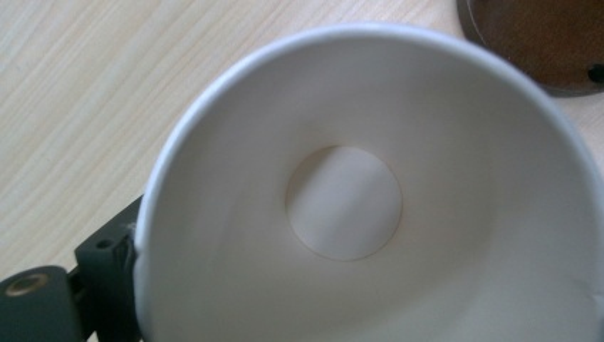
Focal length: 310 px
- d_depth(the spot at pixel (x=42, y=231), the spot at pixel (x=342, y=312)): 59mm.
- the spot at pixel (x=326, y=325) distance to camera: 108mm.
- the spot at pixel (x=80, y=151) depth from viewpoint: 173mm.
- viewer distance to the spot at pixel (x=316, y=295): 127mm.
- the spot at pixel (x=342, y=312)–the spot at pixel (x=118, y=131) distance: 150mm.
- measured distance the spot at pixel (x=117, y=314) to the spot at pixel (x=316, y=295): 83mm.
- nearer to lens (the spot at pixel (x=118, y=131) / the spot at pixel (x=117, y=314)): The spot at pixel (x=117, y=314).
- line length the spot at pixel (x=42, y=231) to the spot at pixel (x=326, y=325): 174mm.
